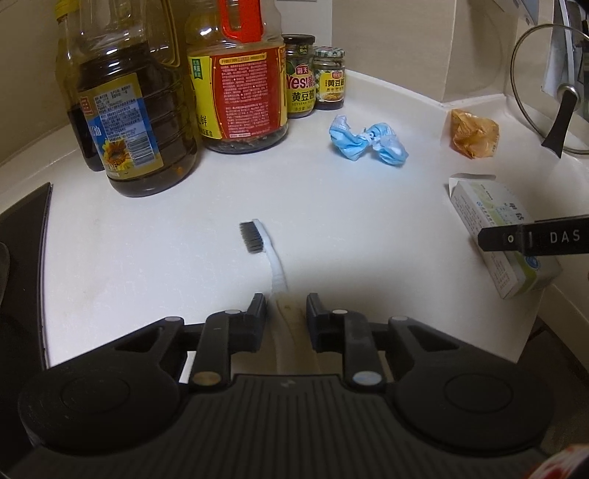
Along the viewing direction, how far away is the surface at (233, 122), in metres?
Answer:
0.275 metres.
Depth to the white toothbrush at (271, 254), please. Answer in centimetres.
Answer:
20.5 centimetres.
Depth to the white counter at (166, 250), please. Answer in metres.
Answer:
0.210 metres.
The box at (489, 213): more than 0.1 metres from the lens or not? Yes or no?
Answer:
Yes.
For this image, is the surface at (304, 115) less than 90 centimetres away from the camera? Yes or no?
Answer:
Yes.
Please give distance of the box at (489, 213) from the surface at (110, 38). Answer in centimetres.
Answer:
36.6 centimetres.
